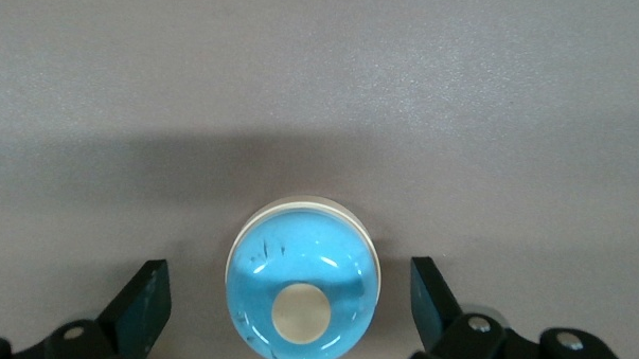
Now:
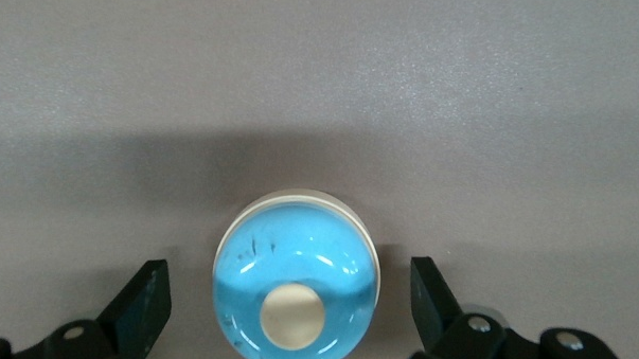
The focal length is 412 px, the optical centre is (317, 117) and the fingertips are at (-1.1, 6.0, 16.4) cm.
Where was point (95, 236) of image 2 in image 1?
[105, 235]
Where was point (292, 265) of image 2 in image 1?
[300, 266]
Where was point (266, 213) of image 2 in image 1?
[276, 219]
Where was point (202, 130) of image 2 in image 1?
[214, 140]
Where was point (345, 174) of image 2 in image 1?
[348, 182]
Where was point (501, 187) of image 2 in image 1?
[493, 195]
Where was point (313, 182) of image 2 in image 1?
[318, 189]
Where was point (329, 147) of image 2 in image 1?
[333, 157]
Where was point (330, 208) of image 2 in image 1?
[334, 213]
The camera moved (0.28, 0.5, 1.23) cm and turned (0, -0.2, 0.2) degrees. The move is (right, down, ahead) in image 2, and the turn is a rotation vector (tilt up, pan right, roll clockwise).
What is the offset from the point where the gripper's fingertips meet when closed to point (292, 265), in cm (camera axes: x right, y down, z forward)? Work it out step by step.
Match in image 1: (300, 266)
Lens distortion: small
With the camera's turn undone = (300, 266) rotated by (0, 0.2, -0.2) degrees = (302, 266)
Shift in x = 302 - 292 = 10 px
Pixels from centre = 302 - 317 = -15 px
Depth = (focal length × move right - pixels from centre × move ahead) / shift = (412 × 0.28 - (-15) × 1.23) / 10 = (115.36 - (-18.45)) / 10 = 133.81 / 10 = 13.4 cm
Right of the camera = (x - centre x) × depth / focal length = (292 - 317) × 13.4 / 412 = -0.8 cm
Down from the camera = (y - centre y) × depth / focal length = (265 - 117) × 13.4 / 412 = 4.8 cm
Offset = (right, down, depth) - fingertips = (-0.8, 4.8, 13.4) - (-1.1, 6.0, 16.4) = (0.3, -1.2, -3.0) cm
Between the fingers? maybe
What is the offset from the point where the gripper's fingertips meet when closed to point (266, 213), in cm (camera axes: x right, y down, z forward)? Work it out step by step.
Match in image 1: (276, 219)
Lens distortion: small
With the camera's turn undone = (276, 219) rotated by (0, 0.2, -0.2) degrees = (278, 219)
Shift in x = 278 - 266 = 12 px
Pixels from centre = 278 - 317 = -39 px
Depth = (focal length × move right - pixels from centre × move ahead) / shift = (412 × 0.28 - (-39) × 1.23) / 12 = (115.36 - (-47.97)) / 12 = 163.33 / 12 = 13.6 cm
Right of the camera = (x - centre x) × depth / focal length = (266 - 317) × 13.6 / 412 = -1.7 cm
Down from the camera = (y - centre y) × depth / focal length = (213 - 117) × 13.6 / 412 = 3.2 cm
Offset = (right, down, depth) - fingertips = (-1.7, 3.2, 13.6) - (-1.1, 6.0, 16.4) = (-0.6, -2.8, -2.8) cm
Between the fingers? no
